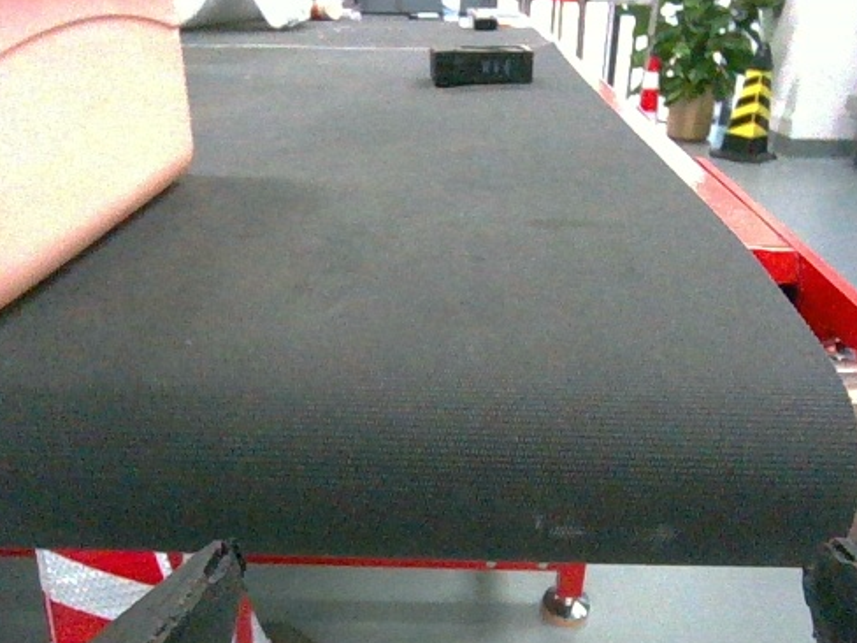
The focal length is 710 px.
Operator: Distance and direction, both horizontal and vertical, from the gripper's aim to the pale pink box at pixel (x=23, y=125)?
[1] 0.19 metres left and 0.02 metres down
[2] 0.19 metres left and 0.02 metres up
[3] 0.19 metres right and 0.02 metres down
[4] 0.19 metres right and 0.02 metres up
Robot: [2]
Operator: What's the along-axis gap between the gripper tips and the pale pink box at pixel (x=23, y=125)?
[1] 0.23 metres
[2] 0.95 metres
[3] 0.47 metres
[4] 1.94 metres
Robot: [1]
